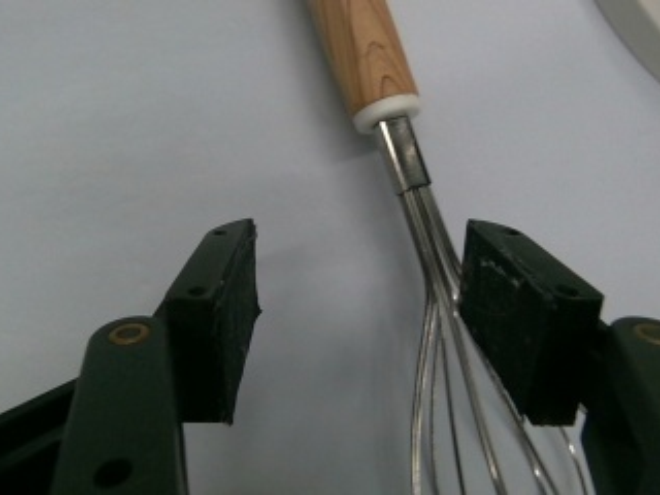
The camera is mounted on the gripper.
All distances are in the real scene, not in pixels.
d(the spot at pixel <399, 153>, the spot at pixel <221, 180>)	2.1in
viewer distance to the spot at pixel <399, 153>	4.3in
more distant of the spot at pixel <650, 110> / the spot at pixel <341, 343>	The spot at pixel <650, 110>
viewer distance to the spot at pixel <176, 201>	5.1in
